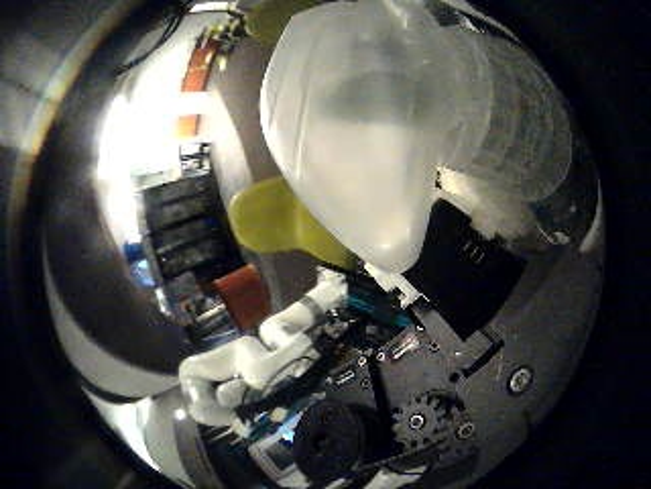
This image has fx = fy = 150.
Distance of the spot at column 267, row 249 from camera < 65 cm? Nope.
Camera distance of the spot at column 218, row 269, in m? 2.93 m.
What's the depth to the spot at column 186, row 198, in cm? 235 cm.
